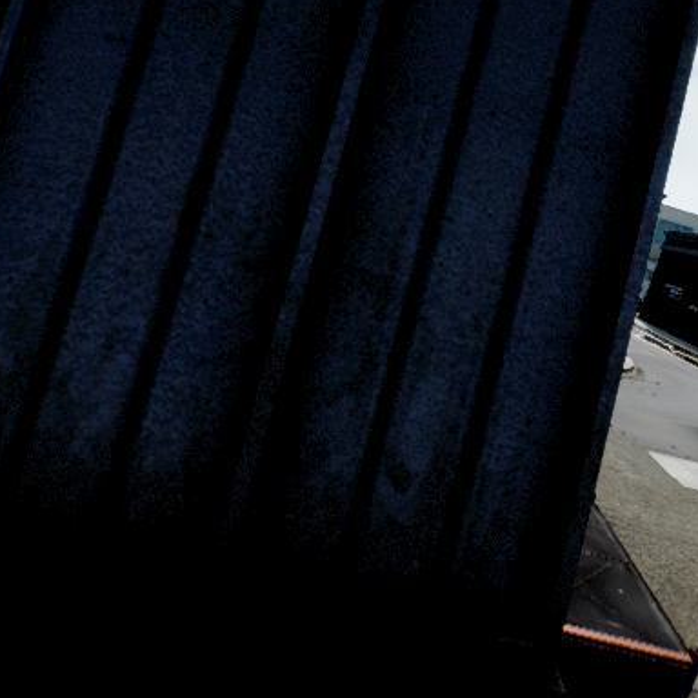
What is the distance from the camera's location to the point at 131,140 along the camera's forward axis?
2.51m

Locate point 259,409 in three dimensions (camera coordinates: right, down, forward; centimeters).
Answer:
(-35, 24, 245)

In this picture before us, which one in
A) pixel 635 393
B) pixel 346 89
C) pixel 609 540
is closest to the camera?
pixel 346 89

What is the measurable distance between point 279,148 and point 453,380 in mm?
1278

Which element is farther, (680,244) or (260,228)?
(680,244)

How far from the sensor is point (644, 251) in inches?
96.1

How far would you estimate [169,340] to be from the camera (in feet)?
8.38

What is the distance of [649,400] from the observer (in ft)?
58.9

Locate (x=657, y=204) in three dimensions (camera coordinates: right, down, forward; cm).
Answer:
(139, -65, 243)

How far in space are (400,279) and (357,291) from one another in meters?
0.20

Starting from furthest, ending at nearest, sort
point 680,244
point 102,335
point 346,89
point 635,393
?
1. point 680,244
2. point 635,393
3. point 102,335
4. point 346,89

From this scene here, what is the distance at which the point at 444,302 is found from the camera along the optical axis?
2.56 metres

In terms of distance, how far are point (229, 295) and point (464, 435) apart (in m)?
1.19

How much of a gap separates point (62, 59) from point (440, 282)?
1.85 meters

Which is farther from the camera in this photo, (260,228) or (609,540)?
(609,540)

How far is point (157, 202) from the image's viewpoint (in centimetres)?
253

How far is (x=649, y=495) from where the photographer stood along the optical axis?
340 inches

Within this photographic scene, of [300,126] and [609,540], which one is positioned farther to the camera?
[609,540]

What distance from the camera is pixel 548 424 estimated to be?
102 inches

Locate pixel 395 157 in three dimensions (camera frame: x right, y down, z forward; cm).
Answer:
(21, -86, 253)

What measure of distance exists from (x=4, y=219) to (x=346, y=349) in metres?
1.49

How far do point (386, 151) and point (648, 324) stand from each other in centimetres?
4428

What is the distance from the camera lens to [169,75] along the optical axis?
250 centimetres
